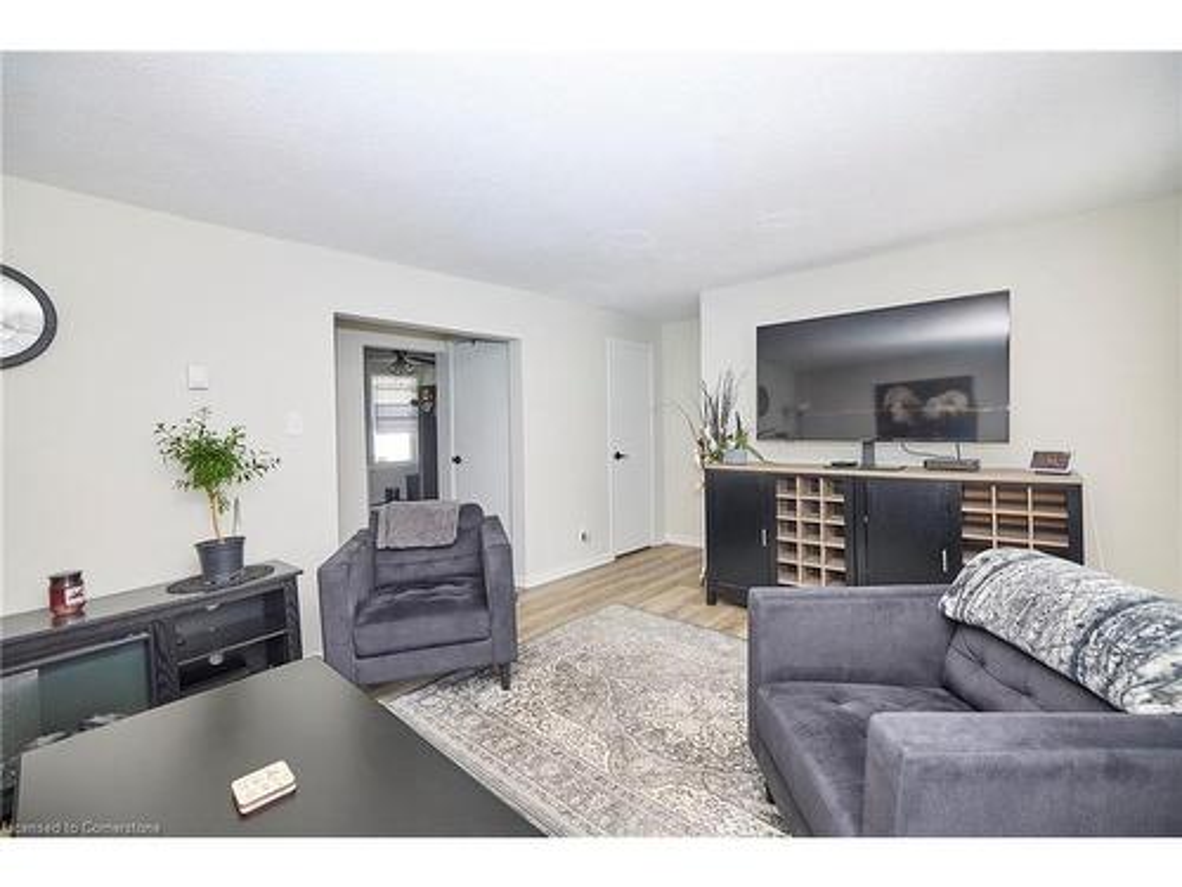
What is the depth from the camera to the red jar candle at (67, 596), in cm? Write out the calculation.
Edge pixels: (67, 571), (67, 615)
True size parallel to the image plane ≈ 16.6 cm
Size in the image = 615 - 571 = 44 px
Focal length ≈ 490 px
Distance = focal length · true size / size in the image = 490 · 16.6 / 44 = 184.9 cm
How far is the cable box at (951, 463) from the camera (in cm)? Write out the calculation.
Edge pixels: (922, 463), (980, 465)
True size parallel to the image plane ≈ 32.0 cm
Size in the image = √((980 - 922)² + (465 - 463)²) = 58 px
Distance = focal length · true size / size in the image = 490 · 32.0 / 58 = 270.3 cm
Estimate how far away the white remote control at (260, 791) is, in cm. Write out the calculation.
Edge pixels: (233, 801), (294, 773)
True size parallel to the image plane ≈ 14.3 cm
Size in the image = √((294 - 233)² + (801 - 773)²) = 67 px
Distance = focal length · true size / size in the image = 490 · 14.3 / 67 = 104.6 cm
